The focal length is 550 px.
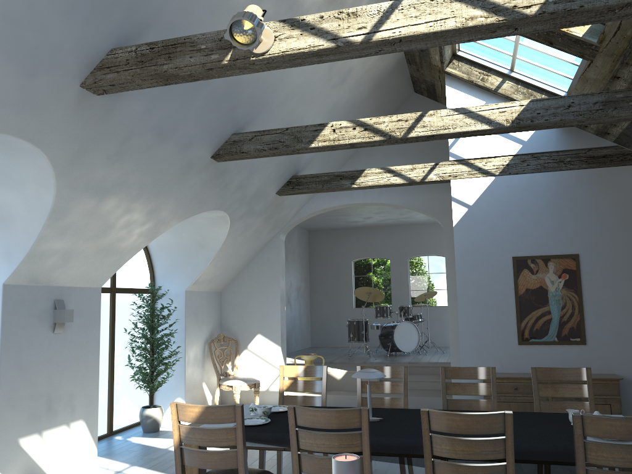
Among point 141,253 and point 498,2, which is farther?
point 141,253

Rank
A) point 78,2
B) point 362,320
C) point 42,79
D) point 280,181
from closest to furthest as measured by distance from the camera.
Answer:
point 78,2, point 42,79, point 280,181, point 362,320

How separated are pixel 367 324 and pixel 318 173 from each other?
430cm

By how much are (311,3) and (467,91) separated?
284 cm

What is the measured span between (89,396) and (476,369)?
394 cm

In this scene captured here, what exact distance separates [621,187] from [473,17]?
4.29 m

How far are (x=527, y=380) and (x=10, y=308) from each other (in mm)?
5303

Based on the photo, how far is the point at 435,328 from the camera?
13.0 meters

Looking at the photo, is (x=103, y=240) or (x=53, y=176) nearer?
(x=53, y=176)

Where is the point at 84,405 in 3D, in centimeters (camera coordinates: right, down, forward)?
(-240, 175, 568)

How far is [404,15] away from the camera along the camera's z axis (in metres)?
3.18

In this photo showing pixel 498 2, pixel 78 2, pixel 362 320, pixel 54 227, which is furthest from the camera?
pixel 362 320

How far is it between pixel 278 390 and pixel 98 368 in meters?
3.29

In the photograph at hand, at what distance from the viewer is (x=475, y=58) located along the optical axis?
6830mm

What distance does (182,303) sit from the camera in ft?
25.7

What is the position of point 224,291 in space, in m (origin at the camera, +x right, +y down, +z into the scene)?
(-1.50, 0.88, 8.95)

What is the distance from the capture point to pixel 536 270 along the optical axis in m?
6.51

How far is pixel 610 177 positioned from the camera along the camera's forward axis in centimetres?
641

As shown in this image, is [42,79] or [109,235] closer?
[42,79]

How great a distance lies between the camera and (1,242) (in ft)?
15.6

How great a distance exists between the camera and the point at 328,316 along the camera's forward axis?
13.7m

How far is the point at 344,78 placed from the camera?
6464 mm

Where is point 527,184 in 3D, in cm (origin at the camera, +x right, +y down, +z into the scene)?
(257, -64, 665)
